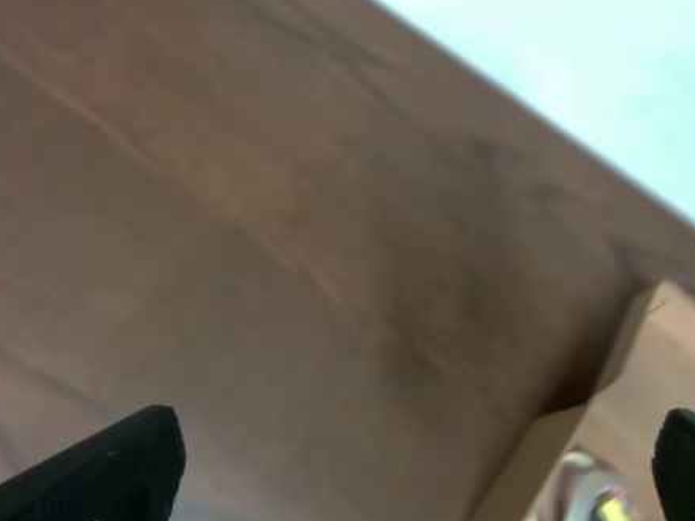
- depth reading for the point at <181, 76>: 0.561 metres
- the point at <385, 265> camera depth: 0.510 metres
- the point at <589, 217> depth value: 0.568 metres
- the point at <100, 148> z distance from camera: 0.518 metres
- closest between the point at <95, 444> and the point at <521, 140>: the point at <95, 444>
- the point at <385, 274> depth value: 0.506 metres
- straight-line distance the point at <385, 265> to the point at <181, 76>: 0.293 metres
